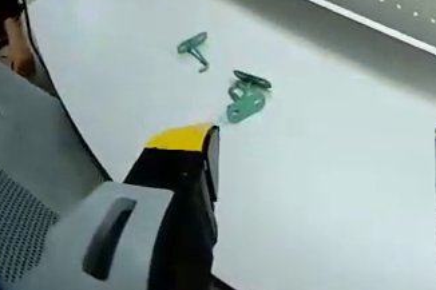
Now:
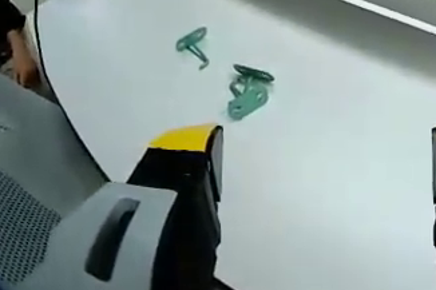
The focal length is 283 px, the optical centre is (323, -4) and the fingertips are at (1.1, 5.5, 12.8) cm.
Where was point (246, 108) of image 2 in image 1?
[244, 113]
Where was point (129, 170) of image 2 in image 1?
[126, 169]
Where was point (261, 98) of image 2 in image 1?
[259, 104]
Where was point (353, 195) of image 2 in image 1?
[346, 202]
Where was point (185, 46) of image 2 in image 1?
[186, 49]
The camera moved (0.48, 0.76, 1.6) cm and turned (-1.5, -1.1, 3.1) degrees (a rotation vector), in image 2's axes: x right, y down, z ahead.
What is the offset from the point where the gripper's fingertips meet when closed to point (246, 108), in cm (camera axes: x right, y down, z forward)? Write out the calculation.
In image 1: (244, 113)
Lens distortion: too large to triangulate
Depth by eye ≈ 24.5 cm
Right of the camera ≈ -7.2 cm
Down from the camera ≈ 10.5 cm
From the fingertips = (right, down, depth) − fingertips = (-7.2, 10.5, 24.5) − (1.1, 5.5, 12.8) = (-8.3, 5.0, 11.7) cm
Would closing now pinch that exact spot? no
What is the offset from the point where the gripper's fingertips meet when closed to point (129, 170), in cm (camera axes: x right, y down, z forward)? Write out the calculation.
In image 1: (126, 169)
Lens distortion: too large to triangulate
Depth by eye ≈ 17.4 cm
Right of the camera ≈ -17.5 cm
Down from the camera ≈ 15.7 cm
From the fingertips = (right, down, depth) − fingertips = (-17.5, 15.7, 17.4) − (1.1, 5.5, 12.8) = (-18.6, 10.2, 4.6) cm
Would closing now pinch that exact spot? no
